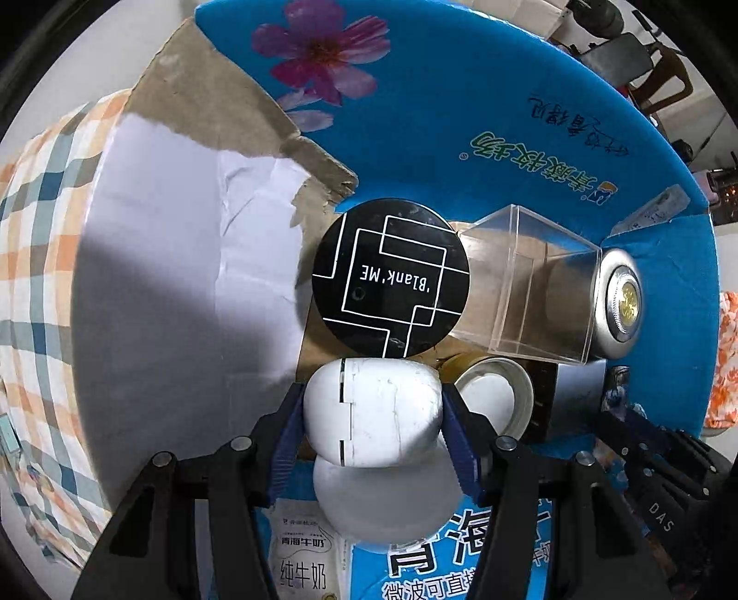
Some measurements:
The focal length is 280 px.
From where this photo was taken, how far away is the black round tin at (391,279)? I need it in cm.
12.5 centimetres
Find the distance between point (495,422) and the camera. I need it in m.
0.146 metres
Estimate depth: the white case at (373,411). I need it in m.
0.097 metres
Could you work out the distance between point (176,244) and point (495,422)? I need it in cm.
17.6 centimetres
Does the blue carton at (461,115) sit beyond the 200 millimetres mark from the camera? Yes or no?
No
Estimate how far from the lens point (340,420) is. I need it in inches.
3.8 inches
